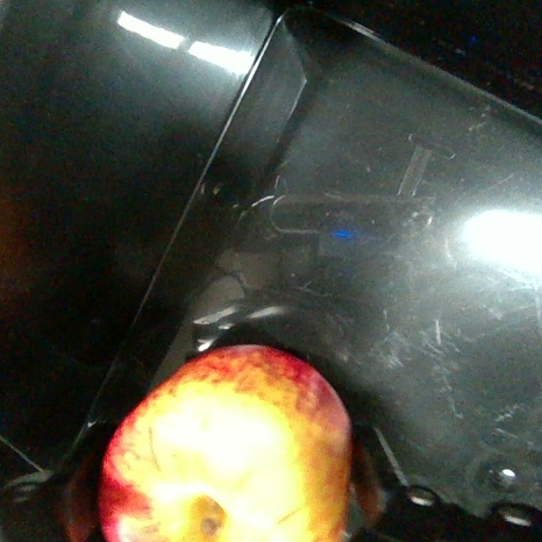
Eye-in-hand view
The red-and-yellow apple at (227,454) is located 2 in from the end effector's fingertips.
